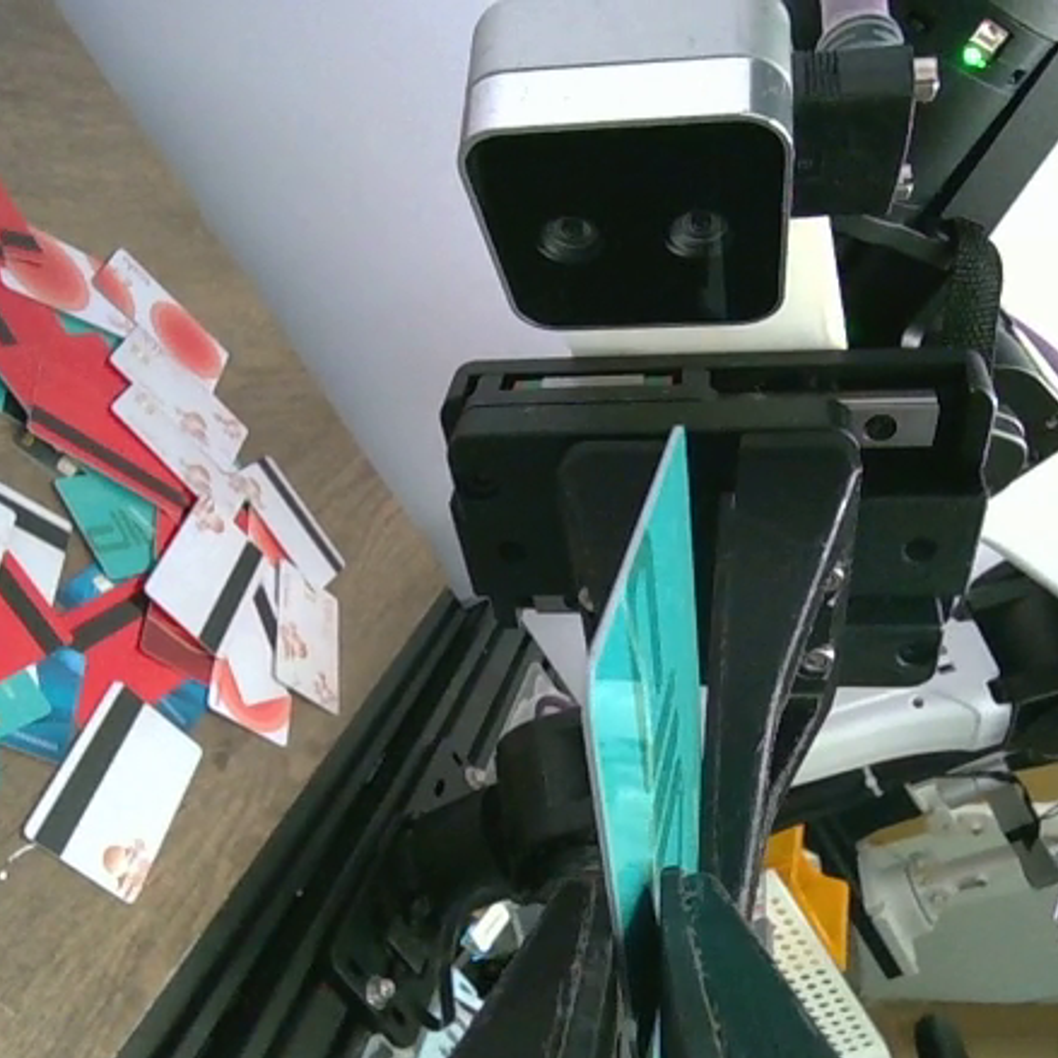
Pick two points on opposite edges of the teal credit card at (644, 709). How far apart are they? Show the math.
Real size ≈ 4.9 cm
Endpoints: (644, 504), (644, 1039)
Size in pixels = 1039 - 504 = 535 px
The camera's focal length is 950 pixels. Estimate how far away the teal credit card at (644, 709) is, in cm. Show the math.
Distance = focal length * real size / size in pixels = 950 * 4.9 / 535 = 8.7 cm
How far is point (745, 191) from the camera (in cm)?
12.1
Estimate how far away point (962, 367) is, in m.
0.169
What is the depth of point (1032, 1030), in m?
2.966
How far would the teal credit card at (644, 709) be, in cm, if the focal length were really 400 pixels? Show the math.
Distance = focal length * real size / size in pixels = 400 * 4.9 / 535 = 3.7 cm
